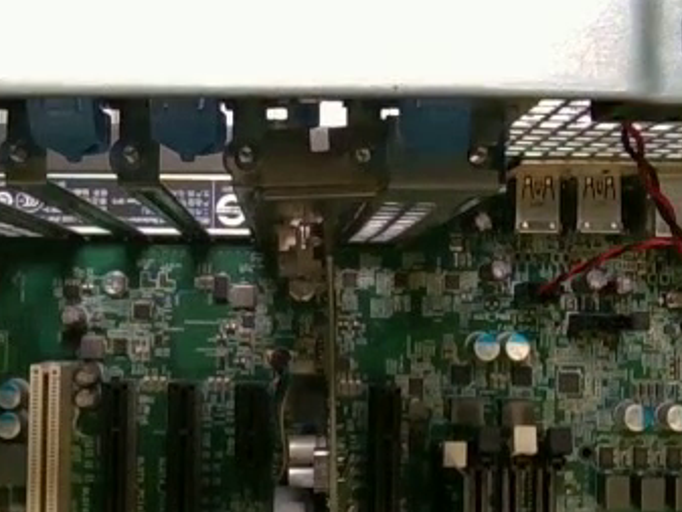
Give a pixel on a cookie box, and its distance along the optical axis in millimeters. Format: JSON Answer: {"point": null, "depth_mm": null}
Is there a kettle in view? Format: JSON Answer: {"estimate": false}
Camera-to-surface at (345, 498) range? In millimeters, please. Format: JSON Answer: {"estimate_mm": 245}
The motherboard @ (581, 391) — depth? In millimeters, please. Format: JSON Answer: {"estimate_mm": 253}
